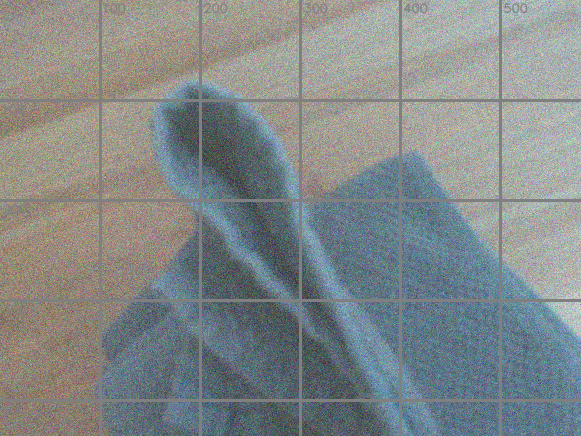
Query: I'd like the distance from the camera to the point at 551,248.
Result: 292mm
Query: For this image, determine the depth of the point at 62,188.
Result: 328mm
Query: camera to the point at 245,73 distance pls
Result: 342mm
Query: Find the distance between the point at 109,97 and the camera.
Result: 345mm
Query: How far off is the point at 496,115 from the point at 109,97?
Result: 233mm
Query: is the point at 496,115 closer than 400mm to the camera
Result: Yes
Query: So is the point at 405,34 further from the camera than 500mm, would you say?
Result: No
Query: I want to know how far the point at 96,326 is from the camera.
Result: 301mm
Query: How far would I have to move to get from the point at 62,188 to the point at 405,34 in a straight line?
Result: 227mm
